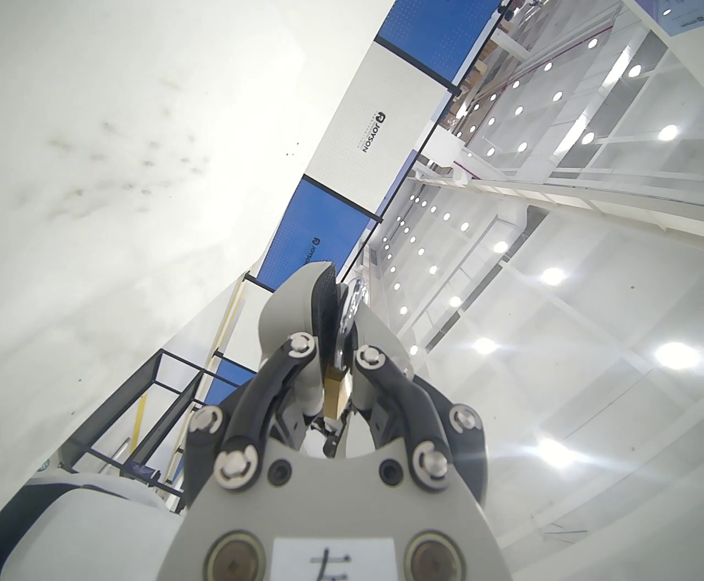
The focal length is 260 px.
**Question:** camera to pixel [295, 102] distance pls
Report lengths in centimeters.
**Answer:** approximately 28.1 centimeters

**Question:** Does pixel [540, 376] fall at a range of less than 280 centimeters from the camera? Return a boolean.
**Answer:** false

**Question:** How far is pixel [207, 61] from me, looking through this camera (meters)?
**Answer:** approximately 0.131 meters

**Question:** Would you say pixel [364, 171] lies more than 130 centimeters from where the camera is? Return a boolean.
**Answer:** true

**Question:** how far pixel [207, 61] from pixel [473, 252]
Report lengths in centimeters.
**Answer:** approximately 1049.3 centimeters

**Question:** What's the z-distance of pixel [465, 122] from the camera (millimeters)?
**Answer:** approximately 10476 millimeters

